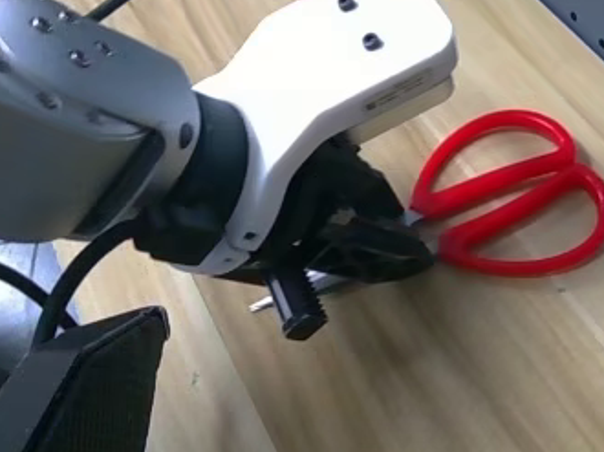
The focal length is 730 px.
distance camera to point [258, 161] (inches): 9
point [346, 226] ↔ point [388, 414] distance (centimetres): 9
